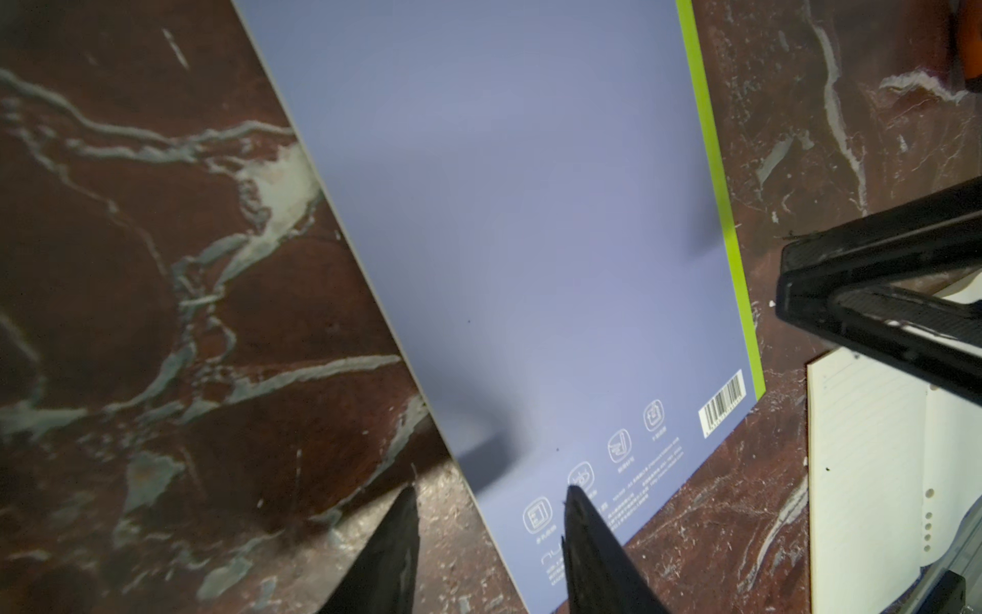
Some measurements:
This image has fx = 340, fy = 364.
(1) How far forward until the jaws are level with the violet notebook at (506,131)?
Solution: Something like 5.7 centimetres.
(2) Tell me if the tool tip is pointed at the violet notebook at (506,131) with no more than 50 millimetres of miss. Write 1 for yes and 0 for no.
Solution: 0
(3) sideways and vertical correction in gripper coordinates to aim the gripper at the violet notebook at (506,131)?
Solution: Move 0.5 centimetres to the right and 8.5 centimetres up.
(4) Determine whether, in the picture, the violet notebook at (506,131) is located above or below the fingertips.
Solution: In the picture, the violet notebook at (506,131) is above the fingertips.
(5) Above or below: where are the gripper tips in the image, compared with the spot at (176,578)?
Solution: In the image, the gripper tips are above the spot at (176,578).
